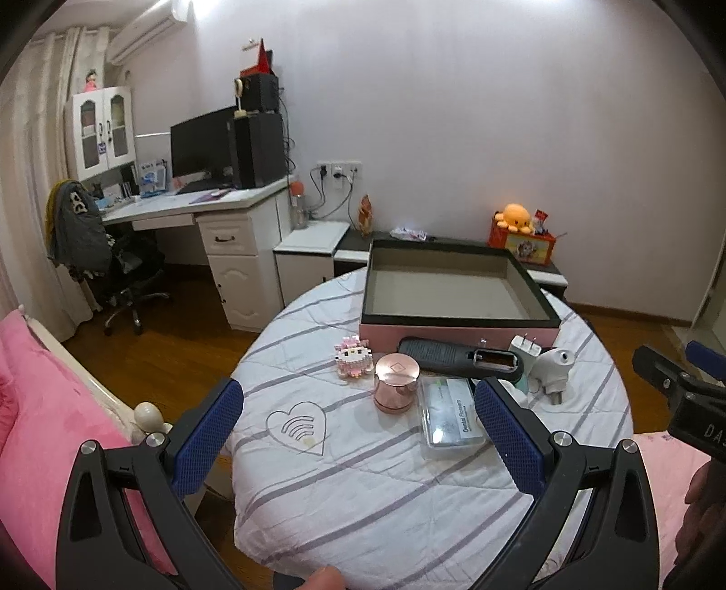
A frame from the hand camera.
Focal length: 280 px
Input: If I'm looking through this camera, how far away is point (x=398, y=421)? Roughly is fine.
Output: 269 millimetres
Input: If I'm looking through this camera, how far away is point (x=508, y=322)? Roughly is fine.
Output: 317 millimetres
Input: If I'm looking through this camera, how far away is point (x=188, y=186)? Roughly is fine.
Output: 1415 millimetres
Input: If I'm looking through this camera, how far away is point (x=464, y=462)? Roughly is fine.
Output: 222 millimetres
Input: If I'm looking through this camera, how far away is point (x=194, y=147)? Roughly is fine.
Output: 1259 millimetres
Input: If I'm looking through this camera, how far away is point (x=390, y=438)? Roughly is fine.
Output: 252 millimetres
